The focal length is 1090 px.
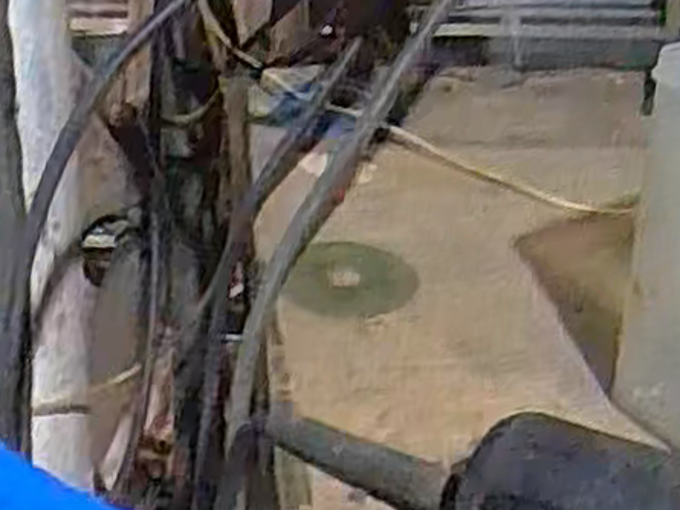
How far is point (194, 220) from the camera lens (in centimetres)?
100.4

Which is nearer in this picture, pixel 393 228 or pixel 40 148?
pixel 393 228

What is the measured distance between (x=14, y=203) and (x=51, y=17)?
0.14 m

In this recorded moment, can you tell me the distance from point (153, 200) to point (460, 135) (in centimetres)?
38.2

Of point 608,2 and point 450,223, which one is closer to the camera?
point 450,223

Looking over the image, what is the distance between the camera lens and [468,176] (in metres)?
0.66

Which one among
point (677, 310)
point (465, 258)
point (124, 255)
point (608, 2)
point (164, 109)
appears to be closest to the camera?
point (677, 310)

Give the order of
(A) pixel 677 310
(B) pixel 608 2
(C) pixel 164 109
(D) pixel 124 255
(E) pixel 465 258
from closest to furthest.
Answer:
(A) pixel 677 310
(E) pixel 465 258
(B) pixel 608 2
(C) pixel 164 109
(D) pixel 124 255

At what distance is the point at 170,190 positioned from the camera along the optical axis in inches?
38.72

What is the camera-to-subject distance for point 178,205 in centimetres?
99.5

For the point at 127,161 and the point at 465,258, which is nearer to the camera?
the point at 465,258

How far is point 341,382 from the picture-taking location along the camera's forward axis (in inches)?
18.38

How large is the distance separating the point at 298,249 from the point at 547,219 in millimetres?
152

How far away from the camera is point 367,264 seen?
0.55m

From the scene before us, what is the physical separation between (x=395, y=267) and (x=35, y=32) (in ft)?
1.17

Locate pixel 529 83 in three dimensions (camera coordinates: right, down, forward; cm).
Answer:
(14.0, -12.7, 80.1)

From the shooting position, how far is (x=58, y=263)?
83.3 centimetres

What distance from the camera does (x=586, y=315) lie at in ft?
1.72

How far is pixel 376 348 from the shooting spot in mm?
493

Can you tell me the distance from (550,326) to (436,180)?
0.533ft

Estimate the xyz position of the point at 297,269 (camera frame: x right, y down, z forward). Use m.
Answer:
(-0.021, 0.007, 0.547)

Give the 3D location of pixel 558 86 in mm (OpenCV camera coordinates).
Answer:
(161, -125, 800)

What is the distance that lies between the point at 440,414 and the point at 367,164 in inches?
9.22
